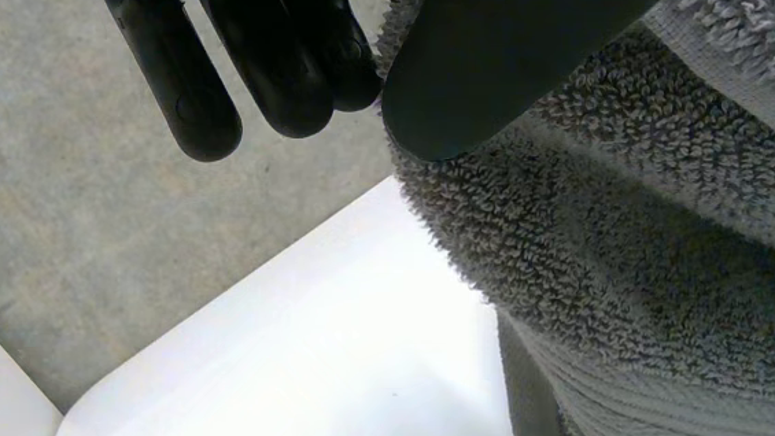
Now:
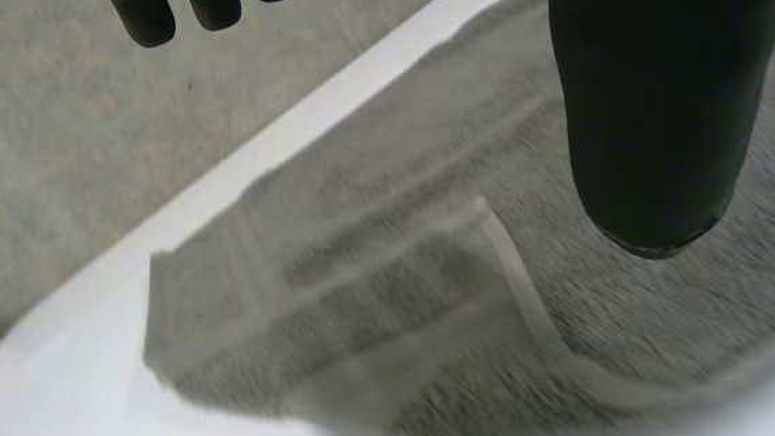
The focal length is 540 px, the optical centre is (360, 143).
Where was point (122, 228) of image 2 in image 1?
[190, 306]
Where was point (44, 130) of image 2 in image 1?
[127, 205]
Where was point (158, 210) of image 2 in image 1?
[226, 290]
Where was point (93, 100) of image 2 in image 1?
[176, 178]
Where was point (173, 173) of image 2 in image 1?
[244, 253]
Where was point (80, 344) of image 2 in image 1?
[153, 435]
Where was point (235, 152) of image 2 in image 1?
[305, 236]
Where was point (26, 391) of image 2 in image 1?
out of view
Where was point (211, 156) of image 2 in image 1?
[282, 239]
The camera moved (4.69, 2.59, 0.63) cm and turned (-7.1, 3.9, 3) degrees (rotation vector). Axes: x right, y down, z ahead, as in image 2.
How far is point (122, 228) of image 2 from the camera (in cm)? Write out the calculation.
Same point in image 1: (190, 306)
Lens distortion: small
With the camera's turn undone = (190, 306) rotated by (7.1, -3.9, -3) degrees = (162, 248)
Parallax in x = 162 - 122 = 40 px
Pixels from centre = 162 - 360 = -198 px
Depth = (focal length × move right - pixels from centre × move ahead) / parallax = (540 × 4.69 - (-198) × 0.63) / 40 = (2532.6 - (-124.74)) / 40 = 2657.34 / 40 = 66.4 cm
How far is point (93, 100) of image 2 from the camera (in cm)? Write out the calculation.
Same point in image 1: (176, 178)
Lens distortion: small
With the camera's turn undone = (176, 178) rotated by (7.1, -3.9, -3) degrees = (135, 122)
Parallax in x = 135 - 93 = 42 px
Pixels from centre = 135 - 360 = -225 px
Depth = (focal length × move right - pixels from centre × move ahead) / parallax = (540 × 4.69 - (-225) × 0.63) / 42 = (2532.6 - (-141.75)) / 42 = 2674.35 / 42 = 63.7 cm
